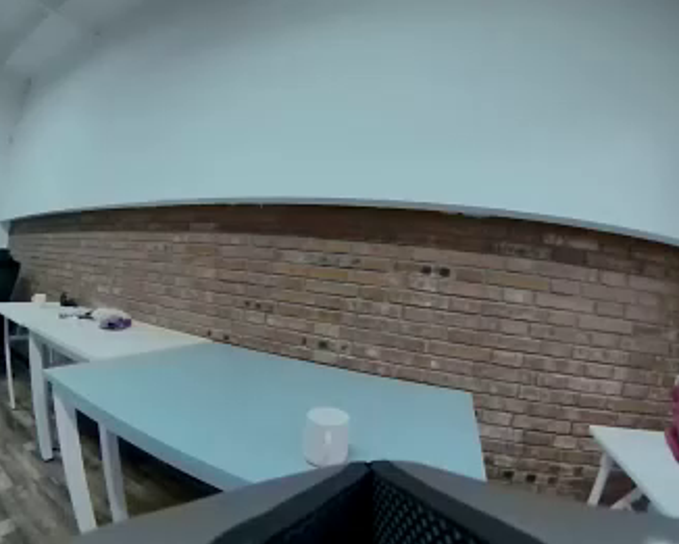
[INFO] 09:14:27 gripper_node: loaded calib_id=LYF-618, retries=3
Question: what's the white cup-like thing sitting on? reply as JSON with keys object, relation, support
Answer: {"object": "white cup-like thing", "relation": "on", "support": "light blue table"}

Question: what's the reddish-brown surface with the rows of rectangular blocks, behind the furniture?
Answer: It's a brick wall.

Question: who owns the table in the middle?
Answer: can't tell from the photo

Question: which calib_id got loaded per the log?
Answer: LYF-618

Question: Say whether the point at [205, 171] sits closer to the lens than the mug near [330, 438] does. Return a boolean.
Answer: false

